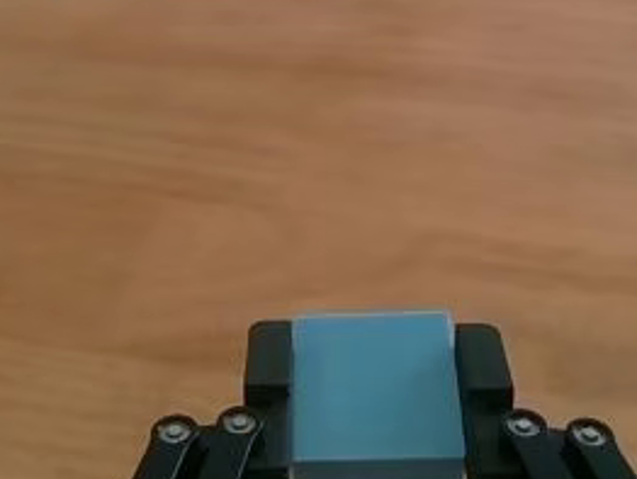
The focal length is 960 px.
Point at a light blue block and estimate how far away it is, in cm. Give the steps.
Location: (378, 402)
Edge pixels: (292, 423), (460, 423)
Size in pixels = 460 − 292 = 168 px
Real size ≈ 2.8 cm
Distance = focal length × real size ÷ size in pixels = 960 × 2.8 ÷ 168 = 16.0 cm
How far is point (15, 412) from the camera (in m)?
0.299
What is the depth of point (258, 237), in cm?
35.3
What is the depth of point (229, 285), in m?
0.336
